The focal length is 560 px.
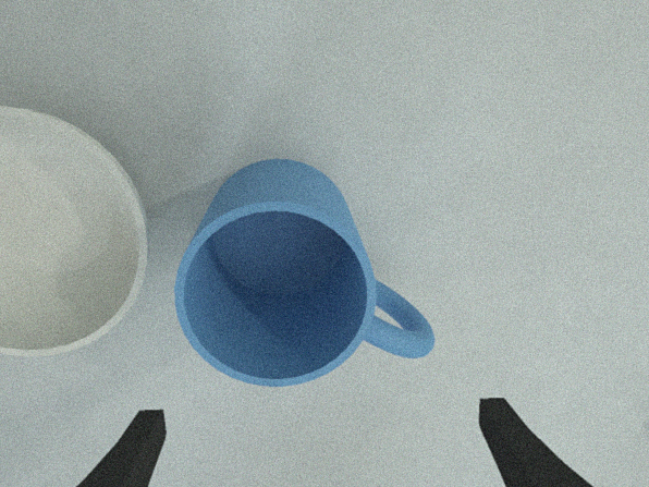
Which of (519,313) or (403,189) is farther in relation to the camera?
(519,313)

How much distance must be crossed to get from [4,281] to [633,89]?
28.3cm

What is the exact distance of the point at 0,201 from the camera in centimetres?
23.6

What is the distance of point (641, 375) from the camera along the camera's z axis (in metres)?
0.288

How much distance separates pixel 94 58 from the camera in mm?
224

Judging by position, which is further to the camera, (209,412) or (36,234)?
(209,412)

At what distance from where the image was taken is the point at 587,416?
295mm

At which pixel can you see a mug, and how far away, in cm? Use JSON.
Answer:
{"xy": [286, 281], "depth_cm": 25.6}

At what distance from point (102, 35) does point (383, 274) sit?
157mm

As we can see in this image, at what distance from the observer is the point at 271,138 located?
0.239m

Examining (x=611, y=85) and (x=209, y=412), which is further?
(x=209, y=412)

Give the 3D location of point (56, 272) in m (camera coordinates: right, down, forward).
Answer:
(-0.120, 0.013, 0.248)

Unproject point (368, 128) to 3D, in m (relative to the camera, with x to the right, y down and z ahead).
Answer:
(0.019, -0.050, 0.240)

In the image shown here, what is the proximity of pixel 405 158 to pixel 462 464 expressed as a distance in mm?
168

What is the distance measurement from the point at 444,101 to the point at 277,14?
0.078m

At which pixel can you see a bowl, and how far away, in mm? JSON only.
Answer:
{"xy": [47, 234], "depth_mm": 242}

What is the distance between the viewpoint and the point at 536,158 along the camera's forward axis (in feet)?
0.816

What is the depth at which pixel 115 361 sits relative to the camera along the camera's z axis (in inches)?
10.54

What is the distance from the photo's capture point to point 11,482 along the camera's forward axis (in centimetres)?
28.6
